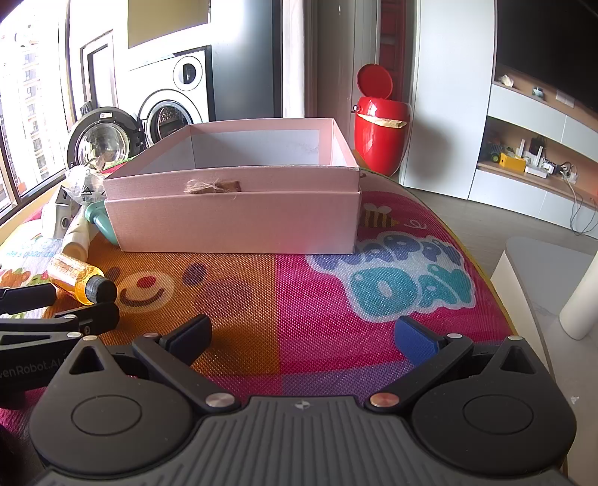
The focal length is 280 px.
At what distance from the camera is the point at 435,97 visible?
4.004 feet

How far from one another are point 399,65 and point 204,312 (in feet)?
5.648

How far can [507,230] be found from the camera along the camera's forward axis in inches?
48.99

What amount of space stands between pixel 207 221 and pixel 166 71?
141.0cm

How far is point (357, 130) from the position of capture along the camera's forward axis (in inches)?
44.60

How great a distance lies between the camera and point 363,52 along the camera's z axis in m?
1.083

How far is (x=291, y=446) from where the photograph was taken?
4.0cm

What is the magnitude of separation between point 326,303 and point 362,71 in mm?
1299

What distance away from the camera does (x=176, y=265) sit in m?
0.197

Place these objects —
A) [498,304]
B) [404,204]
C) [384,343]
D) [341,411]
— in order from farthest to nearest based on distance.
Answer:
[404,204]
[498,304]
[384,343]
[341,411]

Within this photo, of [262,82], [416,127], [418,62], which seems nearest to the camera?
[262,82]

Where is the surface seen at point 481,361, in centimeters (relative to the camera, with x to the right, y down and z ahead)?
(5.6, 3.5, 7.0)

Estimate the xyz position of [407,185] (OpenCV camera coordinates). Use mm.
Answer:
(637, -401, 1574)

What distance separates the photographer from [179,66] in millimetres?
1054

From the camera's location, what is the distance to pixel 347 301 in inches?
6.76

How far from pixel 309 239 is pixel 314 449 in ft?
0.543

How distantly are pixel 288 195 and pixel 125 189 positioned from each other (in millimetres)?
124

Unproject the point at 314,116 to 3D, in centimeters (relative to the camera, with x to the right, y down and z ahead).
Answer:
(6.0, -65.5, 124.4)

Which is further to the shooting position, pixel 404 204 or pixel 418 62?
pixel 418 62

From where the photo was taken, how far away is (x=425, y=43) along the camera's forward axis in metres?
1.058

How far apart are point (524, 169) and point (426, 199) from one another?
0.784 metres

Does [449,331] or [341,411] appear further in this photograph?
[449,331]

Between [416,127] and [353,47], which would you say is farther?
[416,127]
